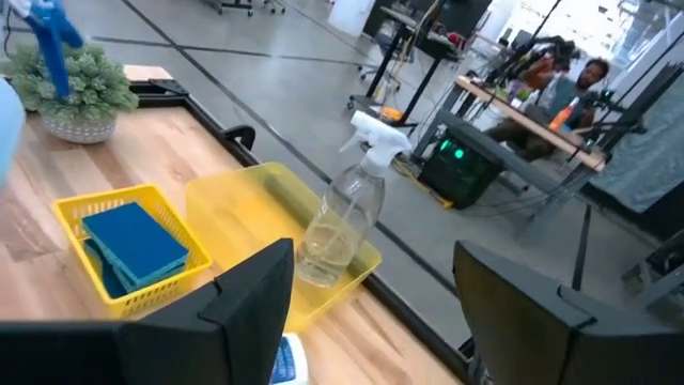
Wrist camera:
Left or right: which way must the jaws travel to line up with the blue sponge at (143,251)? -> left
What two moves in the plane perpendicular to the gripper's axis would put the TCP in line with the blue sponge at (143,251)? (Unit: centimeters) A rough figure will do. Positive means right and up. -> [-23, -14]
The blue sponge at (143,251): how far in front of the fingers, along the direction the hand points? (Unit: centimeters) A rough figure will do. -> 24
